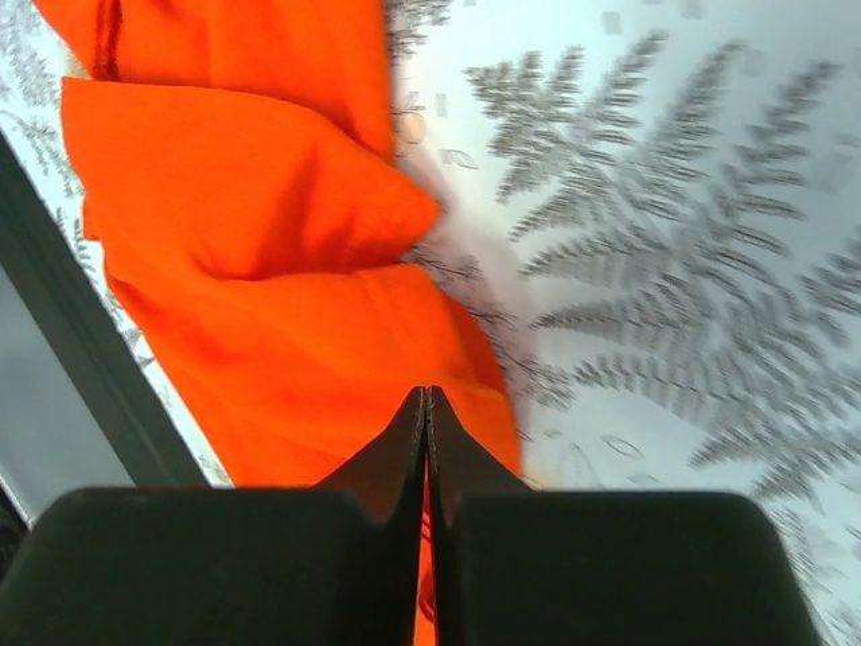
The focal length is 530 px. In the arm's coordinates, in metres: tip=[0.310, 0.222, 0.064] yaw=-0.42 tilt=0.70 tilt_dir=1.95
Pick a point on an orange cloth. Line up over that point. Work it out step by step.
Orange cloth: pixel (269, 269)
Where the gripper would land: (482, 350)
Error right in the picture ≈ -0.072 m
Error up in the picture ≈ 0.022 m
Picture right, in the arm's axes = (cos(yaw), sin(yaw)) = (cos(-0.42), sin(-0.42)) = (0.913, -0.408)
Picture up, in the arm's axes = (-sin(yaw), cos(yaw)) = (0.408, 0.913)
Move = error right * picture right + error up * picture up = -0.072 * (0.913, -0.408) + 0.022 * (0.408, 0.913) = (-0.057, 0.049) m
Goal = tip + move = (0.310, 0.222) + (-0.057, 0.049) = (0.253, 0.271) m
Distance to move = sqrt((-0.057)^2 + 0.049^2) = 0.075 m
Already lined up (within 0.02 m)? 0.075 >= 0.02, so no
